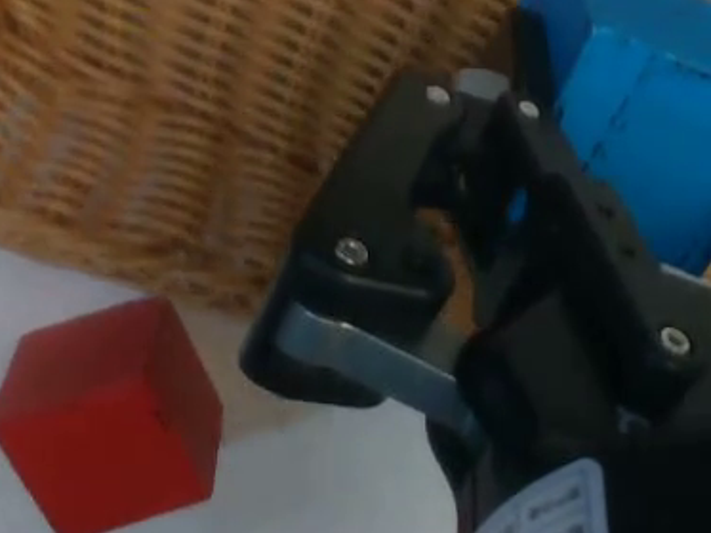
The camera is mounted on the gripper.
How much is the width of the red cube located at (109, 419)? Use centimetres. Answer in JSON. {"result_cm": 6.9}
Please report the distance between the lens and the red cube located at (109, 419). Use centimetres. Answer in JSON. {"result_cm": 34.3}
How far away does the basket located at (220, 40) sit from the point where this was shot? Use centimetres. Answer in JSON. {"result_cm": 32.9}
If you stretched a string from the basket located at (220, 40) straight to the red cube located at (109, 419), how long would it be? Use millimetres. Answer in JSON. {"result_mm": 116}
